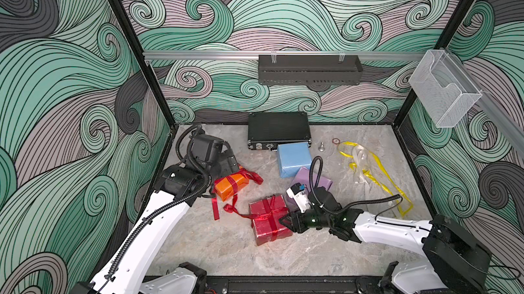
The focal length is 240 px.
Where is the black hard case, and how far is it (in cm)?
(272, 130), 116.1 cm
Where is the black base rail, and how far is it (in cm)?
(236, 286), 77.5 cm
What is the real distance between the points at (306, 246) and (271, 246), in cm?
12.2
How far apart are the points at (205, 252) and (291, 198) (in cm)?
36.4
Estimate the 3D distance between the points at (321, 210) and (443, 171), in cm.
62.6
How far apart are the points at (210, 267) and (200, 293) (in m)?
0.13
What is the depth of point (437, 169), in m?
0.99
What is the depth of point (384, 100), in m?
1.18
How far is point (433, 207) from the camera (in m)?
0.99
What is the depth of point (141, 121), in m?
1.01
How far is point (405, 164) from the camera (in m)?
1.08
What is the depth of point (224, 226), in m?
0.89
